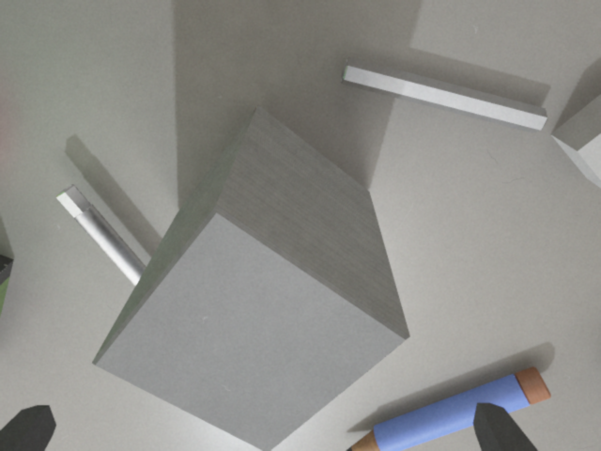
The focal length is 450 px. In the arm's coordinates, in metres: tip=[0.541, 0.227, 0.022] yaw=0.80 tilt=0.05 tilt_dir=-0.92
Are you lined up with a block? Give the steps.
Block: pixel (261, 291)
Spot straight below the gripper: (269, 343)
Error right in the picture: about -0.001 m
Error up in the picture: about 0.016 m
Picture right, in the arm's axes = (cos(yaw), sin(yaw)) = (cos(0.80), sin(0.80)) = (0.697, 0.717)
Picture up, in the arm's axes = (-sin(yaw), cos(yaw)) = (-0.717, 0.697)
Move = error right * picture right + error up * picture up = -0.001 * (0.697, 0.717) + 0.016 * (-0.717, 0.697) = (-0.012, 0.010) m
New position = tip + move = (0.541, 0.227) + (-0.012, 0.010) = (0.529, 0.237) m
Distance to move = sqrt((-0.012)^2 + 0.010^2) = 0.016 m
Lined up (within 0.02 m)? 0.016 < 0.02, so yes
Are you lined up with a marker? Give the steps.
Marker: pixel (454, 412)
Spot straight below the gripper: (269, 343)
Error right in the picture: about 0.079 m
Error up in the picture: about -0.114 m
Picture right, in the arm's axes = (cos(yaw), sin(yaw)) = (cos(0.80), sin(0.80)) = (0.697, 0.717)
Picture up, in the arm's axes = (-sin(yaw), cos(yaw)) = (-0.717, 0.697)
Move = error right * picture right + error up * picture up = 0.079 * (0.697, 0.717) + (-0.114) * (-0.717, 0.697) = (0.137, -0.023) m
New position = tip + move = (0.541, 0.227) + (0.137, -0.023) = (0.678, 0.204) m
Distance to move = sqrt(0.137^2 + (-0.023)^2) = 0.139 m
Lined up (within 0.02 m)? 0.139 >= 0.02, so no
